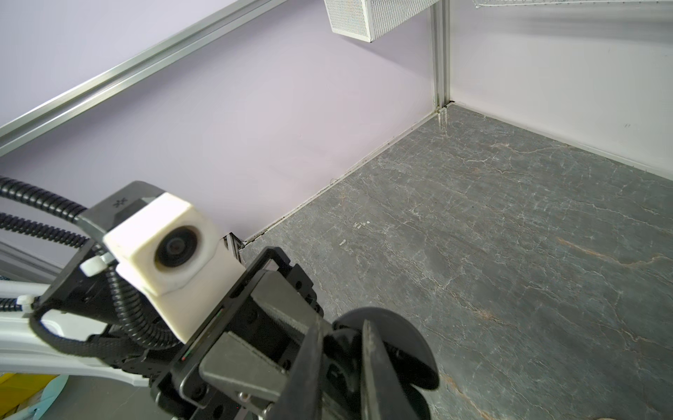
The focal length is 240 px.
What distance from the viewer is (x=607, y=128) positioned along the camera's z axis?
0.430 m

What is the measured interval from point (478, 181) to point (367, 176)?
248 mm

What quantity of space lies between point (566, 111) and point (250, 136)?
0.653 metres

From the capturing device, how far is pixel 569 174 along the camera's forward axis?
433 mm

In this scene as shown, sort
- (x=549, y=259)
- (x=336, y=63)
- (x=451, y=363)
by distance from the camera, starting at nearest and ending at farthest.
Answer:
(x=451, y=363)
(x=549, y=259)
(x=336, y=63)

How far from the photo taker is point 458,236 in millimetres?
429

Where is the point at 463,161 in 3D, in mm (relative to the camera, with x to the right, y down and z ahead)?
(280, -85, 535)

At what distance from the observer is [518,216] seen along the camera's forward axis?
0.416 meters

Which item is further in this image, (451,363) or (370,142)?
(370,142)

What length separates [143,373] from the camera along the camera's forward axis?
221mm

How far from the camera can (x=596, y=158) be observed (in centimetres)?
43.4

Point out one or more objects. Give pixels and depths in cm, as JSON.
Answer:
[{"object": "lid", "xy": [400, 345], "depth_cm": 9.3}]

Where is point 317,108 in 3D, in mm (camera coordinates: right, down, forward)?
(-54, -209, 565)

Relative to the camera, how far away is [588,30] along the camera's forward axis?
0.391m

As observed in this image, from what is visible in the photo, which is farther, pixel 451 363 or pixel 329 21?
pixel 329 21

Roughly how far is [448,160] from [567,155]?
210 millimetres

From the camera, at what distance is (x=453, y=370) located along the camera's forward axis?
316 mm

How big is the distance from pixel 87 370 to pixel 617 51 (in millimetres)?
850
